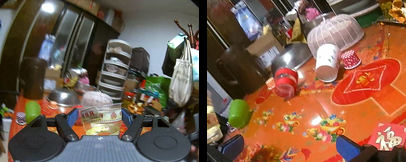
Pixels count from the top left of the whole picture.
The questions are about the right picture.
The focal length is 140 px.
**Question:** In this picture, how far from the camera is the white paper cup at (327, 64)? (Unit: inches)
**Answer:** 12.7

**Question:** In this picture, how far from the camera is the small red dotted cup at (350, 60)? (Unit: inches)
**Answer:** 13.5

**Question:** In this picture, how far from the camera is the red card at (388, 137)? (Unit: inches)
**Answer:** 6.3

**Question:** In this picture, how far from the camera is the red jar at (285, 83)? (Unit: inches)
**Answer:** 14.9

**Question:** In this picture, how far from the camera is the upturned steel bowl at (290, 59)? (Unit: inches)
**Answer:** 24.1

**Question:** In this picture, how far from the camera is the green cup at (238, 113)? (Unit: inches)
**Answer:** 16.4

